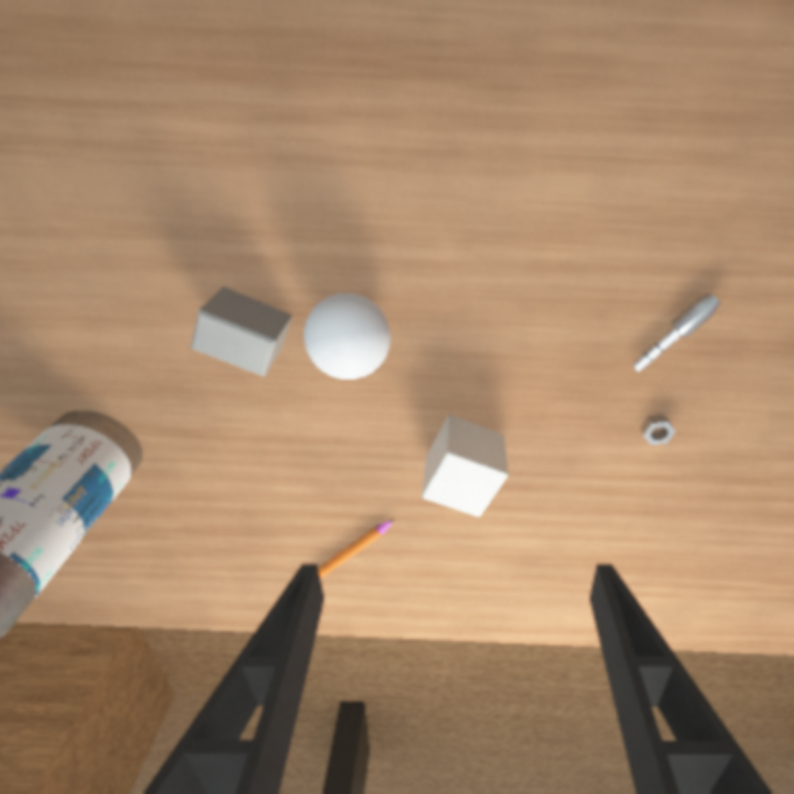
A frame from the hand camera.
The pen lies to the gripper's left.
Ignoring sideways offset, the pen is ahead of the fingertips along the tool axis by 169 millimetres.
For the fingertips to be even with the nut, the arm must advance 167 millimetres.
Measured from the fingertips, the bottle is 241 millimetres away.
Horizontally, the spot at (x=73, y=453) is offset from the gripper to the left.
